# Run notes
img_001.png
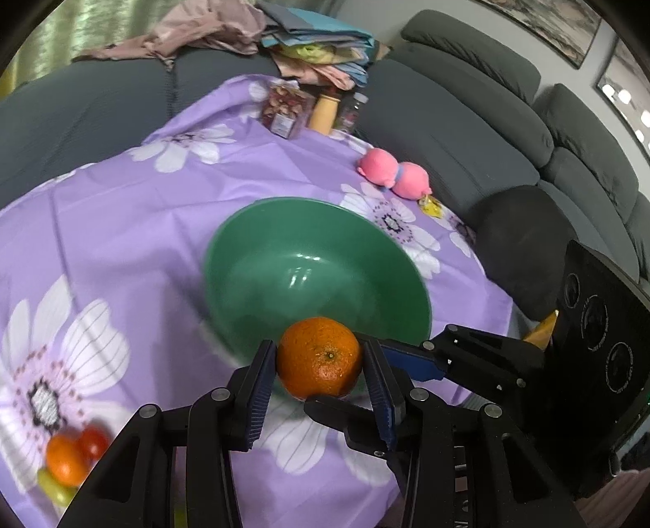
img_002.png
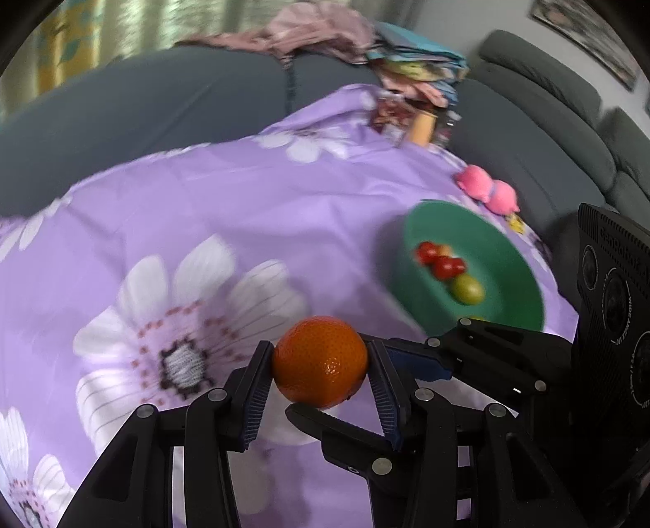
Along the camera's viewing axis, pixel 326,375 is 9.4cm out.
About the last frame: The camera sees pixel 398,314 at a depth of 22.5cm.
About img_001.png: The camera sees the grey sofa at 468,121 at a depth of 57.9cm.
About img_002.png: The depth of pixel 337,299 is 23.1cm.
